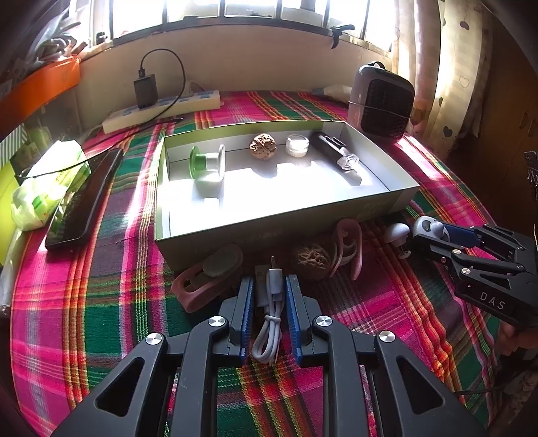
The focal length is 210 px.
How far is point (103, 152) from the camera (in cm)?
20.8
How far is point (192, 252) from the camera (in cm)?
12.2
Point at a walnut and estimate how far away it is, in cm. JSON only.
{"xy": [263, 147], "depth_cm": 20.6}
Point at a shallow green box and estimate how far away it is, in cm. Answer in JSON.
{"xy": [286, 231], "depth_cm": 14.0}
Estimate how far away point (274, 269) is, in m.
0.116
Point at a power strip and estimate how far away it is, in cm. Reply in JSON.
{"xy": [159, 107], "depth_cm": 30.5}
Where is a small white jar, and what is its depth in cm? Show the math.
Pixel: (297, 146)
Edge pixels: (285, 143), (308, 148)
Size in pixels = √((308 − 285)² + (148 − 143)²) = 24 px
True size ≈ 2.7 cm
Distance = focal length × true size / size in pixels = 210 × 2.7 / 24 = 23.6 cm
